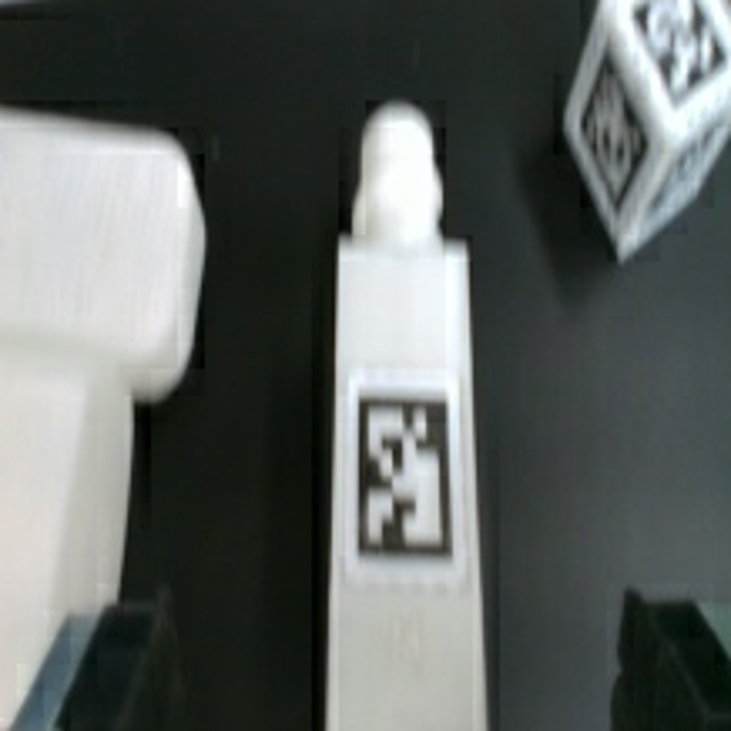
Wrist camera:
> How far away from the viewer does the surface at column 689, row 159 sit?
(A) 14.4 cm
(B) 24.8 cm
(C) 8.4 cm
(A)
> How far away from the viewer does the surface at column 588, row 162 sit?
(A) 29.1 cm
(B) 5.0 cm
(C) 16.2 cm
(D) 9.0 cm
(C)
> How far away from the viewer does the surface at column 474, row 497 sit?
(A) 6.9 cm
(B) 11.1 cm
(B)
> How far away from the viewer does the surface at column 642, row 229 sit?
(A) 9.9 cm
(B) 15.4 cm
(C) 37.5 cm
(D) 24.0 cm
(B)
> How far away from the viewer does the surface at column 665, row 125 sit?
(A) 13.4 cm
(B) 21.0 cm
(A)
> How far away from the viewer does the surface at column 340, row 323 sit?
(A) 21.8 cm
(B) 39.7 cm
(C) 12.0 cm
(C)
